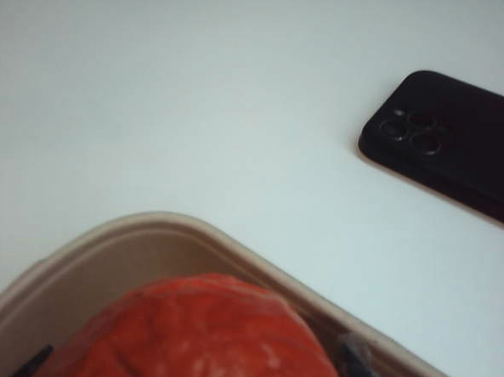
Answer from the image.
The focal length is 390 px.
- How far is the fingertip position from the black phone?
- 0.185 meters
